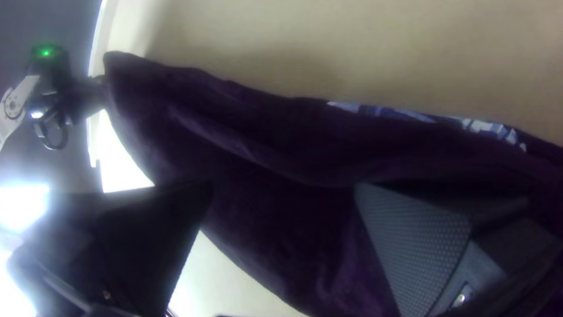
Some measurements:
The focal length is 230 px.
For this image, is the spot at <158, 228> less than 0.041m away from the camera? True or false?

False.

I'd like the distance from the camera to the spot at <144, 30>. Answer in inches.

About 6.5in.

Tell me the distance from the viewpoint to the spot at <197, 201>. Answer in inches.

About 3.6in.

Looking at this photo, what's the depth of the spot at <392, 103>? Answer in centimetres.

About 7.8cm.

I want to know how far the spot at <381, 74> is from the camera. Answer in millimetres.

About 82mm.

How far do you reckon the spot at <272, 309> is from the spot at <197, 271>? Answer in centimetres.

About 9.0cm.

